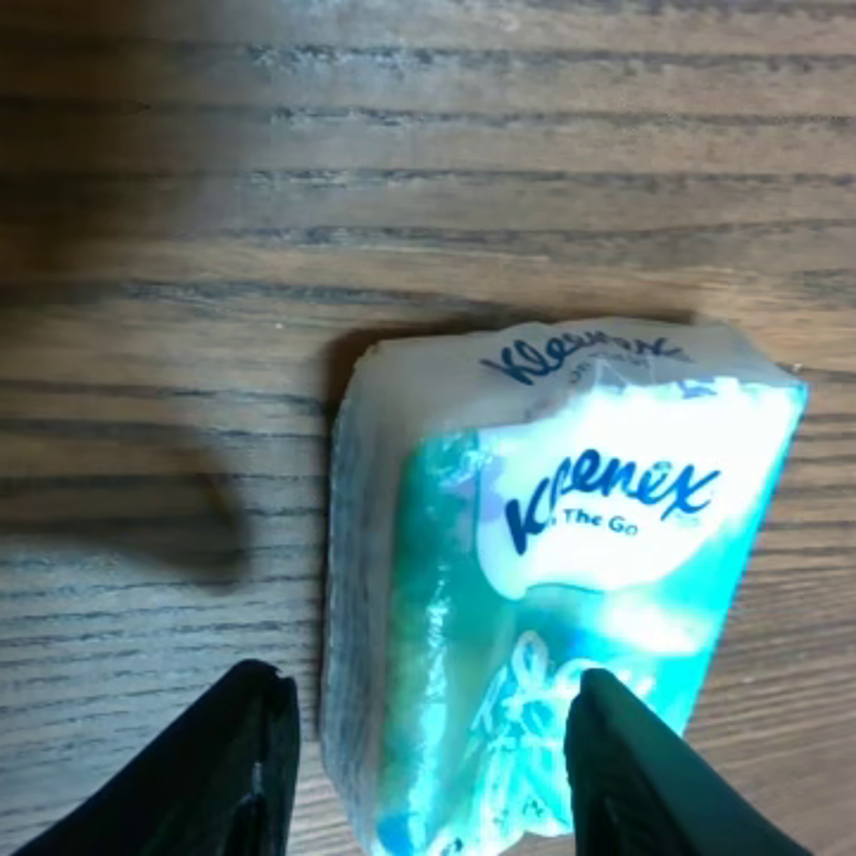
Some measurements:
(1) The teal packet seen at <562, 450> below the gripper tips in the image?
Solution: no
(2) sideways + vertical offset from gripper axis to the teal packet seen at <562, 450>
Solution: right by 1.5 cm, then up by 3.5 cm
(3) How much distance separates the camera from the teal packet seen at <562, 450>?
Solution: 8.0 cm
